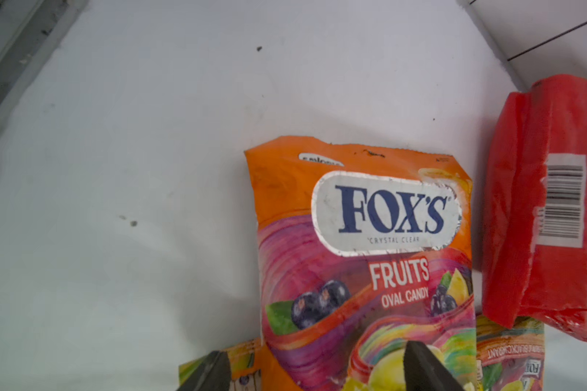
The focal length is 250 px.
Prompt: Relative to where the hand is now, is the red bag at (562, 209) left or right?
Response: I'm going with right.

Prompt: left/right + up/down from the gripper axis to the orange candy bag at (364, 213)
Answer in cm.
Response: Move the gripper 3.0 centimetres to the right and 3.9 centimetres up.

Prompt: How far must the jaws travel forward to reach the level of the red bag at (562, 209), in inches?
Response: Something like 2.3 inches.

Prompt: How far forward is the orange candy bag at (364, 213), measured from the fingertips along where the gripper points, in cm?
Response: 4.0 centimetres from the fingertips.

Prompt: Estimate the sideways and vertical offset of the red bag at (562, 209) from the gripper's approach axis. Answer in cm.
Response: To center the red bag at (562, 209) on the tool axis, the gripper moves 14.1 centimetres to the right and 3.3 centimetres up.

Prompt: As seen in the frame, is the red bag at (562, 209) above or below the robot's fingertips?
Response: The red bag at (562, 209) appears above the robot's fingertips in the frame.

